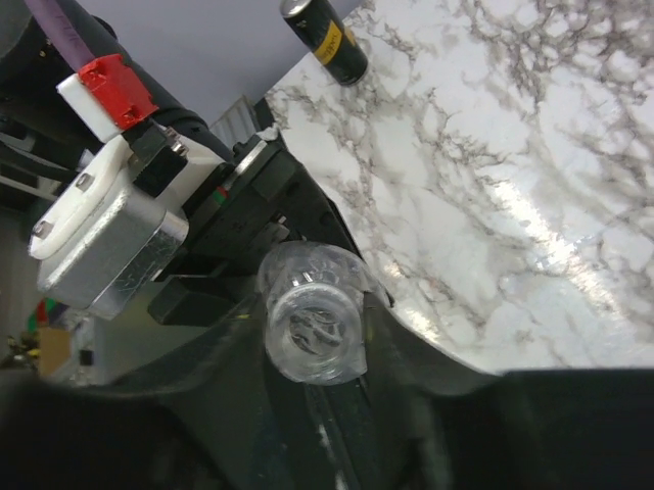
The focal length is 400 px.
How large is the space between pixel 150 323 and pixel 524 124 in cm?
65.0

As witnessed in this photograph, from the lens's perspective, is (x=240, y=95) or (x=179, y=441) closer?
(x=179, y=441)

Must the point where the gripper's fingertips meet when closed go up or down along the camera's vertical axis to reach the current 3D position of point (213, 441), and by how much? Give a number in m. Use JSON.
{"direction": "down", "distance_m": 0.017}

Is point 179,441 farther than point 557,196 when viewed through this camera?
No

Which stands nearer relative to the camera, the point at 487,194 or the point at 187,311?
the point at 187,311

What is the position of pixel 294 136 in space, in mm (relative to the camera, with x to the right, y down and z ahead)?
(-55, -176, 637)

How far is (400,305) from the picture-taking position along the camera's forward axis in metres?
0.45

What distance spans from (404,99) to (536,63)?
0.528ft

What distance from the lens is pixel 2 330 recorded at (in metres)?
2.15

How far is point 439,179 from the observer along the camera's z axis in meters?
0.47

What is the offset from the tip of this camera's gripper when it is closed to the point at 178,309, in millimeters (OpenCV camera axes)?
(-59, 7, 22)

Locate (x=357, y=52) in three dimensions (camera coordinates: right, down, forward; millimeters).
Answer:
(38, -273, 559)

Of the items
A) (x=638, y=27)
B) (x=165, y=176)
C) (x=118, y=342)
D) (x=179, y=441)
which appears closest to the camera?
(x=179, y=441)

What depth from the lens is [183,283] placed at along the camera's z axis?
0.563ft

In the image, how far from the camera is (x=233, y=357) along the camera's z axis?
0.09 meters

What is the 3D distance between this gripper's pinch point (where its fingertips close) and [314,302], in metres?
0.02

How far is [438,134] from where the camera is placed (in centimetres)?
49.0

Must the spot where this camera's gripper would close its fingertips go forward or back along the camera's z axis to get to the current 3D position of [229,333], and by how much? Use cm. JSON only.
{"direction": "back", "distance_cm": 4.8}

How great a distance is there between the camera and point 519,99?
1.460 ft

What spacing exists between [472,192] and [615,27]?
21.8 centimetres

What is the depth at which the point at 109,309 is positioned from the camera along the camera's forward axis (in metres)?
0.12

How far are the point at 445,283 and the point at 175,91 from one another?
56.6cm

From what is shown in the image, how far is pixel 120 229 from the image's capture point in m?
0.11

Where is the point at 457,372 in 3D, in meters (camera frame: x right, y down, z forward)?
(0.024, 0.023, 0.074)

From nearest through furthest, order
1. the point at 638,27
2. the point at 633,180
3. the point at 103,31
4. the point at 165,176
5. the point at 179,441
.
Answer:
the point at 179,441 → the point at 165,176 → the point at 103,31 → the point at 633,180 → the point at 638,27

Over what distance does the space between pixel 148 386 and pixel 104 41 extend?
0.16 metres

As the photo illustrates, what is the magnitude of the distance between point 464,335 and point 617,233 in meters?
0.17
